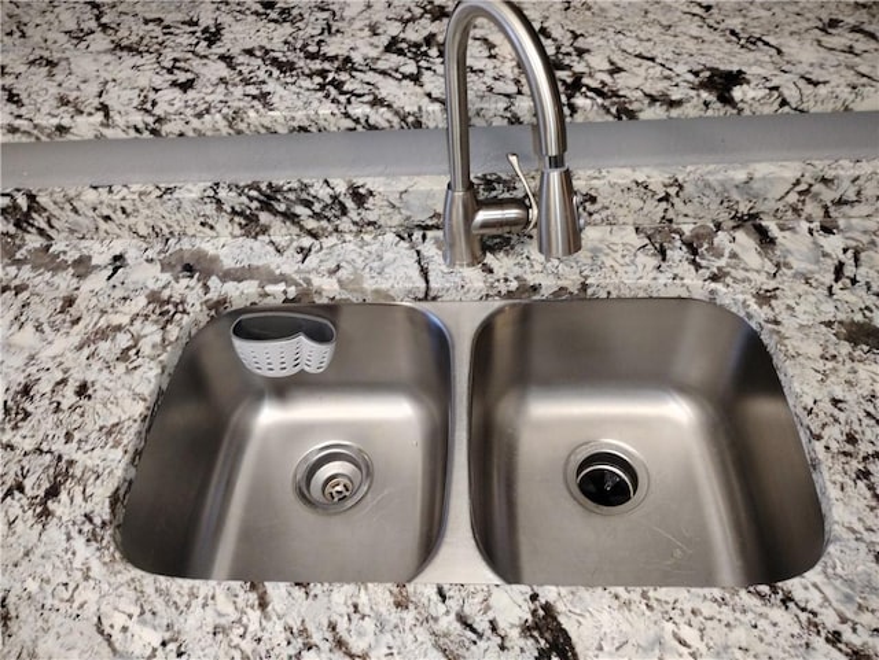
What's the minimum gripper opening that fits around the sink drain located at (606, 476)? I need it in metres. Number only.
Answer:
0.10
What is the longest measurement of the faucet lever handle located at (526, 191)? I need it in metres. Number only.
Answer:
0.08
nearer the camera? the faucet lever handle located at (526, 191) or the right sink basin located at (636, 448)
Answer:
faucet lever handle
